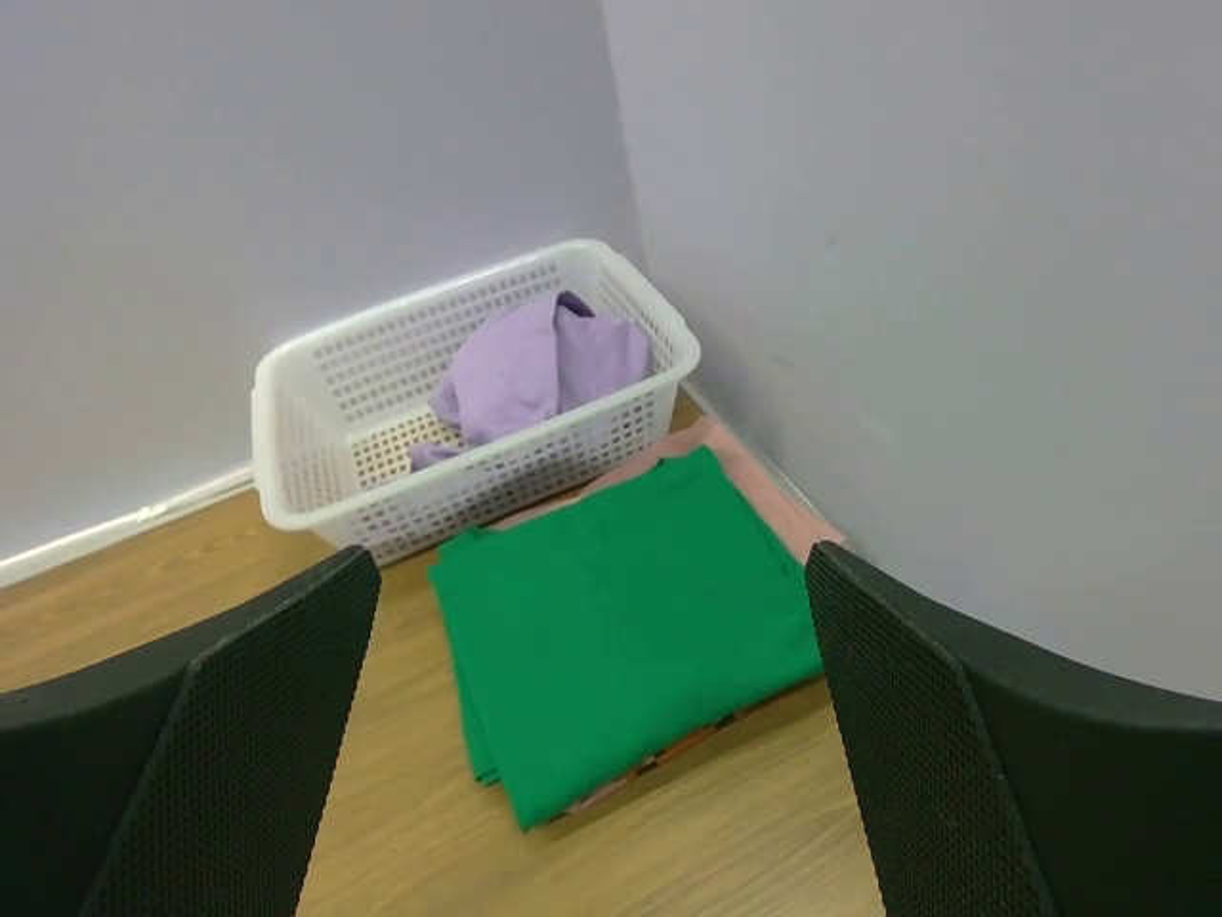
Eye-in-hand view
For the folded green t-shirt at (621, 631) to get to the white basket at (287, 411), it must be dragged across the image to the left.
In this shot, the vertical image direction of the white basket at (287, 411) with respect to the folded green t-shirt at (621, 631) is up.
The move from the folded green t-shirt at (621, 631) to the lavender t-shirt at (526, 363) in camera left/right, up/down and forward/back is 0.081 m left, 0.194 m up and 0.168 m forward.
